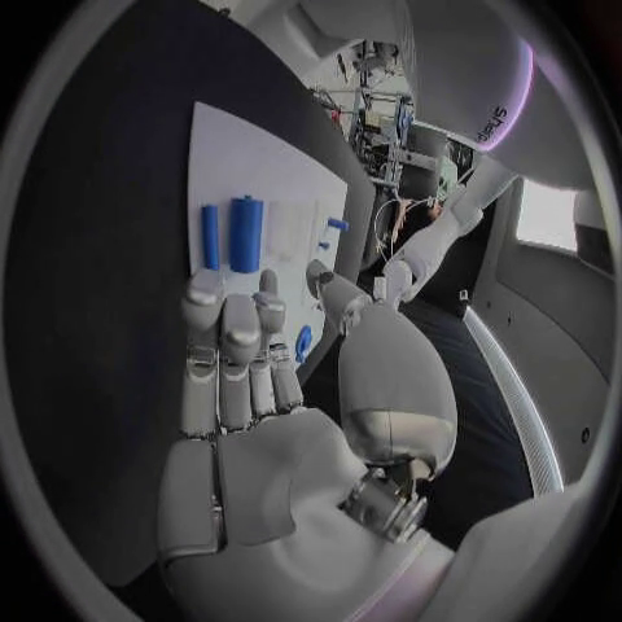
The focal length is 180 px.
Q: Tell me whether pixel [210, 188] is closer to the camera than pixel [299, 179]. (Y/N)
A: Y.
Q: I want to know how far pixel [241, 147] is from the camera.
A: ~5.3 in.
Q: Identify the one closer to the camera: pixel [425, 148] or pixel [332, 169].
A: Pixel [332, 169].
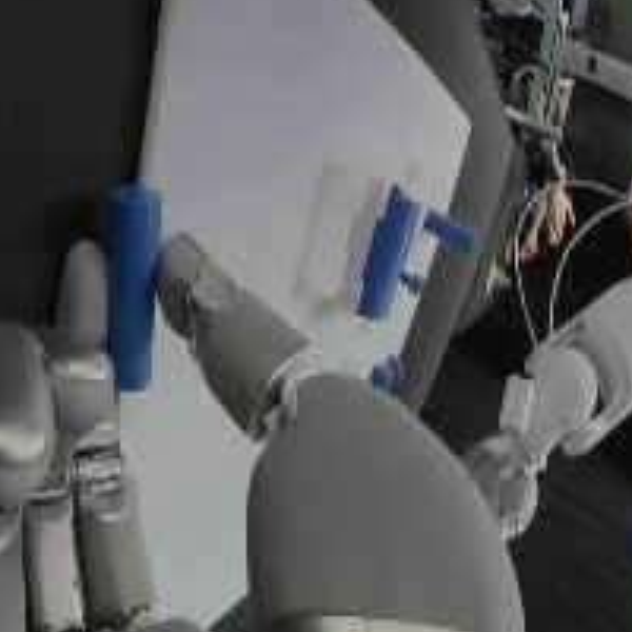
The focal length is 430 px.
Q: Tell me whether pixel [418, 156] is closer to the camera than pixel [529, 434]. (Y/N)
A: Y.
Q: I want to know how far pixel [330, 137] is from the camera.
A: ~7.8 in.
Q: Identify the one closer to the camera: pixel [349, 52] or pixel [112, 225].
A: Pixel [112, 225].
